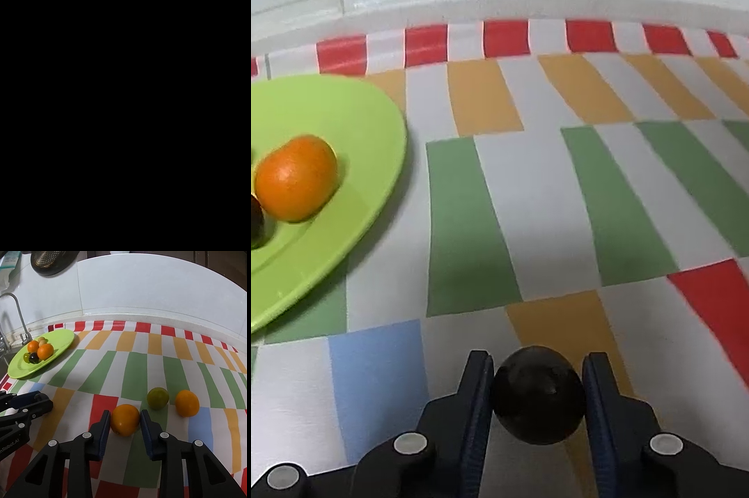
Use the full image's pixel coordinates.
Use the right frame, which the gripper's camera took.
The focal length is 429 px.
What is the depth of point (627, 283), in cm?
17.3
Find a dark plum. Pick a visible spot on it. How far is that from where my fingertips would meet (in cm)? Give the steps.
Where the fingertips would meet: pixel (536, 367), depth ≈ 13.1 cm
Dark plum: pixel (537, 405), depth ≈ 10.6 cm
Ahead = object depth − fingertip depth = 10.6 − 13.1 = -2.5 cm
Right of the fingertips ≈ 0.0 cm
Down from the fingertips ≈ 0.4 cm
Total distance = √(ahead² + right² + down²) = √((-2.5)² + 0.0² + 0.4²) = 2.5 cm
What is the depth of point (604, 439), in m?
0.09
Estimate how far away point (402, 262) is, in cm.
17.4
